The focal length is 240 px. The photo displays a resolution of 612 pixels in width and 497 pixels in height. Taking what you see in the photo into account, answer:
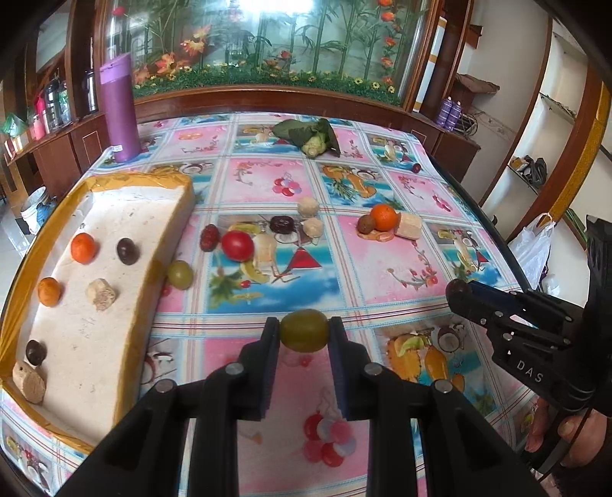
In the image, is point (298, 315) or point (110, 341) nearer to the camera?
point (298, 315)

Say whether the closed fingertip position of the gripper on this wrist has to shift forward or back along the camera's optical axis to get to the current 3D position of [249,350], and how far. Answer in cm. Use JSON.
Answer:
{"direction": "back", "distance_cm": 4.5}

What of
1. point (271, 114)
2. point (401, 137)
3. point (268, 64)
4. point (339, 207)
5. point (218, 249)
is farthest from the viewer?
point (268, 64)

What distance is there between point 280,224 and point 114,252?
196 mm

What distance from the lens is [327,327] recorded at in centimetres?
11.0

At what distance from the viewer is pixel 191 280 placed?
0.637ft

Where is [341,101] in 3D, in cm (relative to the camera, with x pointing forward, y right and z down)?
(103.1, 21.1, -86.6)

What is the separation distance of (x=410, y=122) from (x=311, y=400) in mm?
1505

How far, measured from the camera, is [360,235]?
27.3 centimetres

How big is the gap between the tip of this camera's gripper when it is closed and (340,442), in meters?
0.10

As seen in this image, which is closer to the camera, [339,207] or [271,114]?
[339,207]

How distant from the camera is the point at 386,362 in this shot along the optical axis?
0.18 metres

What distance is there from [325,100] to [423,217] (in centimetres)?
105.2

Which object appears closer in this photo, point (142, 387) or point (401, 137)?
point (142, 387)

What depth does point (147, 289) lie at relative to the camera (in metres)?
0.15

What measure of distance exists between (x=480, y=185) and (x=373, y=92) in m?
0.94

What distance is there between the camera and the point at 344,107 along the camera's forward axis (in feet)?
3.48

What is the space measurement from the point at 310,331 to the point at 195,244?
6.96 inches

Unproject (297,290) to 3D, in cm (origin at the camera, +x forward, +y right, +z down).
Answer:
(21.4, -0.5, 2.4)

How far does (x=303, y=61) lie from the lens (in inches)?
35.51

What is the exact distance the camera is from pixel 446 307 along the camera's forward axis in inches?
8.87

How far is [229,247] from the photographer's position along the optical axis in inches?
8.14

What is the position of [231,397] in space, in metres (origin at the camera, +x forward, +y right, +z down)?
(0.062, -0.022, 0.042)

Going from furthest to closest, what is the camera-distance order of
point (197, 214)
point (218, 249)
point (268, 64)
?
1. point (268, 64)
2. point (197, 214)
3. point (218, 249)

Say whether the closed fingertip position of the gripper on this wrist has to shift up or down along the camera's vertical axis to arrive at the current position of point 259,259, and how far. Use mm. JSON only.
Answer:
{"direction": "up", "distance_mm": 38}

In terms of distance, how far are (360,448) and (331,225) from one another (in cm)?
23.3

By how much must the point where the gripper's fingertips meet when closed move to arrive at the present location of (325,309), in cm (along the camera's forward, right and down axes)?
(7.5, 2.1, 0.6)
